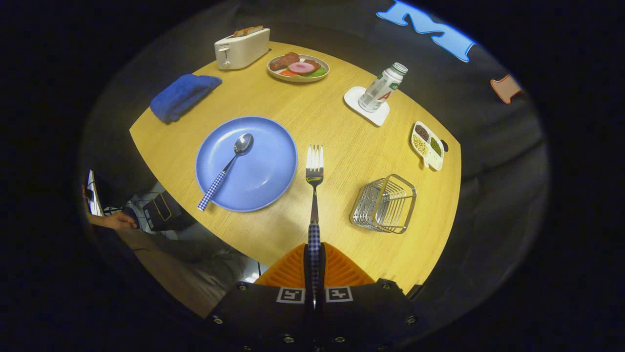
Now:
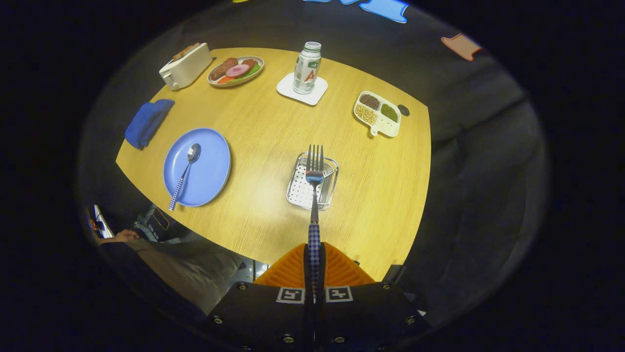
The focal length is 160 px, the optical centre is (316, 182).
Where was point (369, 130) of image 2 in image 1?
[422, 161]
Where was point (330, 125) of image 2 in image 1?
[392, 150]
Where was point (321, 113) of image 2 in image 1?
[384, 135]
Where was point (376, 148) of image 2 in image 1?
[424, 179]
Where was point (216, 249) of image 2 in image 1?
[224, 254]
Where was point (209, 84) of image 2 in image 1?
[267, 74]
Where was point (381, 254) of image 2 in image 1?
[411, 275]
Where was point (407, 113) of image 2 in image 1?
[446, 149]
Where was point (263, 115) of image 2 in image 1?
[331, 123]
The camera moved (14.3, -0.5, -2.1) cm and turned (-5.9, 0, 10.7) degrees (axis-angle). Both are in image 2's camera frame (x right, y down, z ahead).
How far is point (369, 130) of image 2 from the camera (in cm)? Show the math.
In image 1: (422, 161)
Lens distortion: too large to triangulate
Depth by eye ≈ 42.0 cm
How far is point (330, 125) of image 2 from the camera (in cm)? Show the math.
In image 1: (392, 150)
Lens distortion: too large to triangulate
Depth by eye ≈ 40.2 cm
